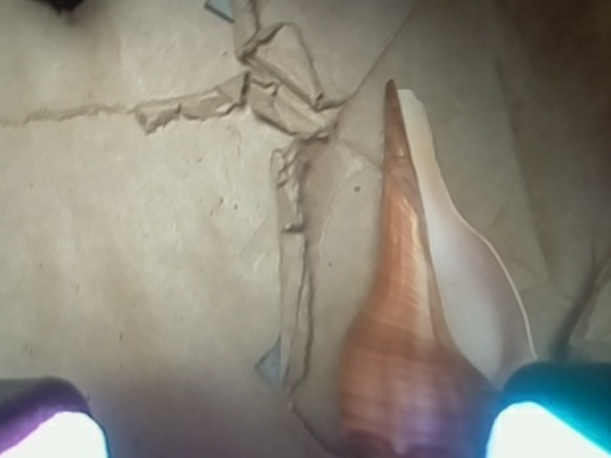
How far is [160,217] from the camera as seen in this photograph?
0.382ft

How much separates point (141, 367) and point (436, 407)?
0.063 meters

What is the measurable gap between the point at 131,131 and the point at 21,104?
27mm

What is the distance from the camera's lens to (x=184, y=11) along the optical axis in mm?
120

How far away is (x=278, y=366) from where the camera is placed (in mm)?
112

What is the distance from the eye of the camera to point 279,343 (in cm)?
11.3

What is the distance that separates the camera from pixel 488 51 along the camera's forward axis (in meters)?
0.119

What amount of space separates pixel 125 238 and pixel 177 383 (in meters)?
0.034

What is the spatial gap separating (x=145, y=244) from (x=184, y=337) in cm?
2.2

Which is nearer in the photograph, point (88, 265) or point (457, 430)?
point (457, 430)

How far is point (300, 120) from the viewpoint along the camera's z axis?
11.7cm

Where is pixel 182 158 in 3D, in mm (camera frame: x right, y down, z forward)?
(-28, -16, 118)

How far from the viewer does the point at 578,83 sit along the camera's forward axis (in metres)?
0.118

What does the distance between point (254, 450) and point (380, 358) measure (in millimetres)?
38

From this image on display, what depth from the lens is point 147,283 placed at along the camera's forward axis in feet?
0.376

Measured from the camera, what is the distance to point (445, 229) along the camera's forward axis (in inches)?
3.87

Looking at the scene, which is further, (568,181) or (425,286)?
(568,181)

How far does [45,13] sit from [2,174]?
39 mm

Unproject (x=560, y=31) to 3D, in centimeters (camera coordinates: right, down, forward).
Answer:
(5.8, -4.5, 11.8)

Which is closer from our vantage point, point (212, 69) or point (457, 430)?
point (457, 430)

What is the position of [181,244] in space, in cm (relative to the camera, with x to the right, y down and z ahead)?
(-2.7, 0.4, 11.6)
